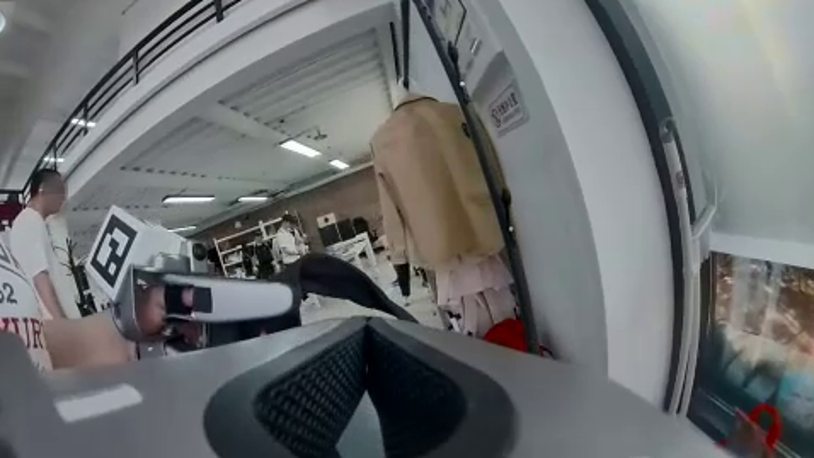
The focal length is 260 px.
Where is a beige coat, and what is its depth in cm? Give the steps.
Pixel: (435, 196)
Opposite edges: (409, 98), (449, 262)
Apparent span = √((449 − 409)² + (262 − 98)²) = 169 px
Actual span ≈ 75.1 cm
Depth = focal length × actual span / apparent span = 260 × 75.1 / 169 = 115.5 cm
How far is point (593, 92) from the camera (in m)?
0.475
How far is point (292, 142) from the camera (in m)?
3.686
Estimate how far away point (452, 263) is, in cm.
127.3
